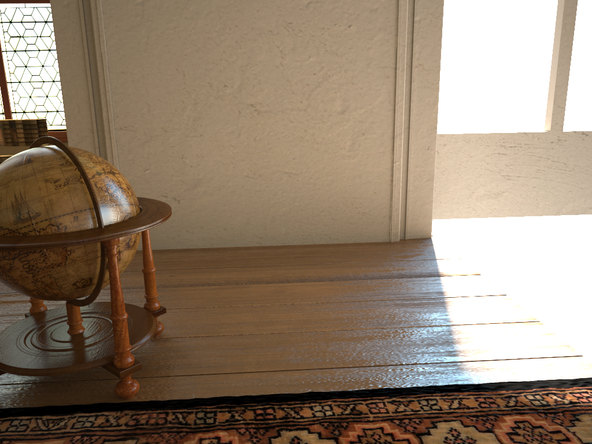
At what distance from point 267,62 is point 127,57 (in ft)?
4.68

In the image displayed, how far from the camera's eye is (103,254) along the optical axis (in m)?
2.74

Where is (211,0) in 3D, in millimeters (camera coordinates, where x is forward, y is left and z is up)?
(5154, 852, 2327)

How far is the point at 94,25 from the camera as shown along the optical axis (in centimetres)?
514

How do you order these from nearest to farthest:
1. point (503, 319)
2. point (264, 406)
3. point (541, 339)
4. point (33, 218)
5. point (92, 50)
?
point (33, 218) < point (264, 406) < point (541, 339) < point (503, 319) < point (92, 50)

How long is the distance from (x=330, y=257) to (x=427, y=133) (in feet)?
5.88

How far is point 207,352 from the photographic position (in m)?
3.41

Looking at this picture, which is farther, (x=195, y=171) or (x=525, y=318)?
(x=195, y=171)

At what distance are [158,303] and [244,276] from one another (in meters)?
1.33

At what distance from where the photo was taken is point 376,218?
19.2 ft

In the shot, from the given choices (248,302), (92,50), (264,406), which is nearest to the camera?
(264,406)

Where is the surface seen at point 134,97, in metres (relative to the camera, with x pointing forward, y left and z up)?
(5.34, 1.68, 1.40)

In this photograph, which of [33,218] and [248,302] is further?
[248,302]

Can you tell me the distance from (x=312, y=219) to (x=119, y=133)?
227 centimetres

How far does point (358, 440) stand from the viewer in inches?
97.8

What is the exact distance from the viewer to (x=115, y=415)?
8.86 ft

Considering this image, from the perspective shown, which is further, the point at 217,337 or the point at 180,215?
the point at 180,215

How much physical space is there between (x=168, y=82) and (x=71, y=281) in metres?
3.14

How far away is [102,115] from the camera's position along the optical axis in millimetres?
5449

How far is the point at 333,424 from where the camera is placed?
2.59 metres

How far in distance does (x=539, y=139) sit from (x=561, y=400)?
4864mm

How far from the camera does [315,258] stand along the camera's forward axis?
5.35 meters

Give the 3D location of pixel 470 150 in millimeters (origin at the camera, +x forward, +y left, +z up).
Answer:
(6741, -2300, 1074)
